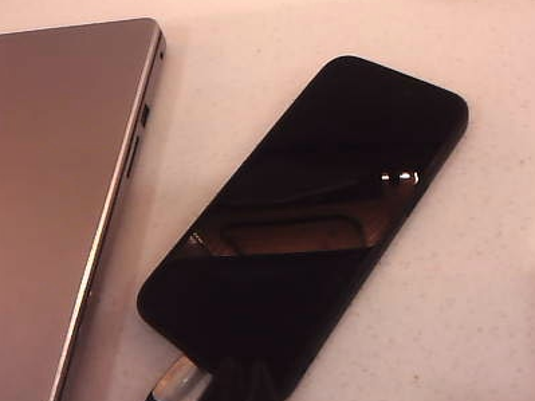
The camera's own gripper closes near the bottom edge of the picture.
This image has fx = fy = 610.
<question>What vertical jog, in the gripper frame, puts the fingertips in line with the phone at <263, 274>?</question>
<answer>9.5 cm down.</answer>
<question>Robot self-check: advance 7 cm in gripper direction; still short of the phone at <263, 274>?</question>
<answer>Yes.</answer>
